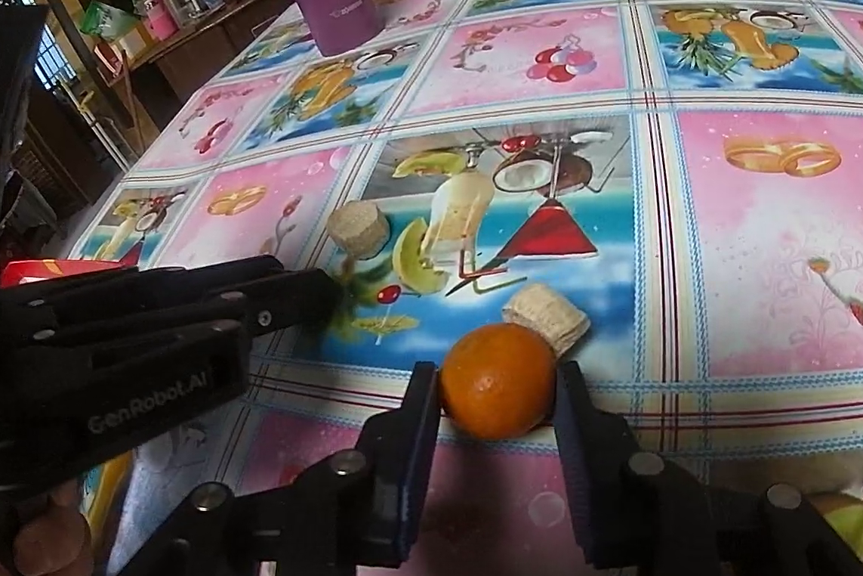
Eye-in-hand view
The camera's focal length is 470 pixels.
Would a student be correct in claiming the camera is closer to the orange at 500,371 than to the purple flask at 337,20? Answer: Yes.
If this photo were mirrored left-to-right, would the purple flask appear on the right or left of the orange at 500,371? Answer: Right.
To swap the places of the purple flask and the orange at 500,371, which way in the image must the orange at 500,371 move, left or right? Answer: Left.
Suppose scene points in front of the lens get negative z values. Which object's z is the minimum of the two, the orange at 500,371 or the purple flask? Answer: The purple flask.
